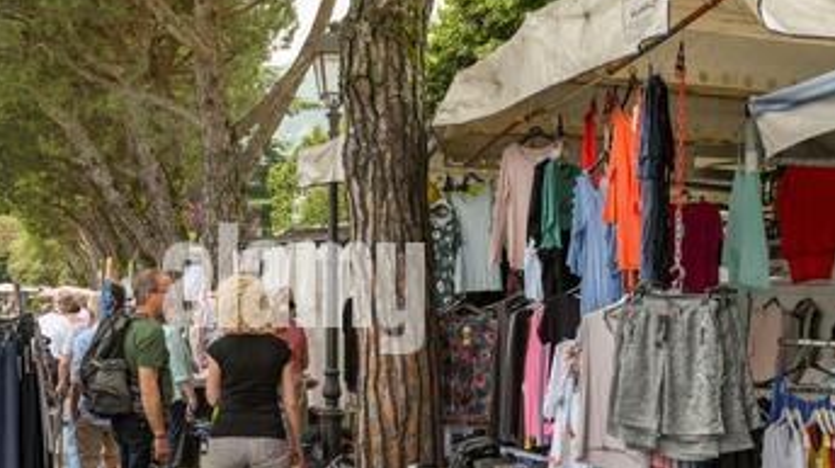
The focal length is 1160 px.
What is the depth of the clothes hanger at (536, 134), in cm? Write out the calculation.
Opposite edges: (521, 140), (556, 135)
Physical size ≈ 23.4 cm
Size in pixels = sqrt((556 - 521)^2 + (140 - 135)^2) = 35 px
Distance from the camera = focal length * physical size / size in pixels = 1160 * 23.4 / 35 = 775.5 cm
